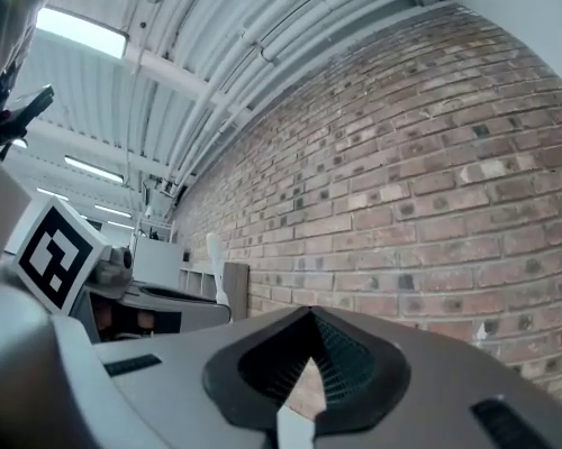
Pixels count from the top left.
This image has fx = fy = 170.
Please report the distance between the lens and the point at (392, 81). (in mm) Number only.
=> 450
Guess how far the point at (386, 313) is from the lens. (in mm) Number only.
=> 339
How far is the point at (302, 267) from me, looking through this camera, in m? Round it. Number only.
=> 0.58
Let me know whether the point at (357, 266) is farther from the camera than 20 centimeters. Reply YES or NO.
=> YES
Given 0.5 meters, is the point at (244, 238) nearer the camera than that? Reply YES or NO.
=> NO
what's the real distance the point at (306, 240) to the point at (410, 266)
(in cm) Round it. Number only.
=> 35
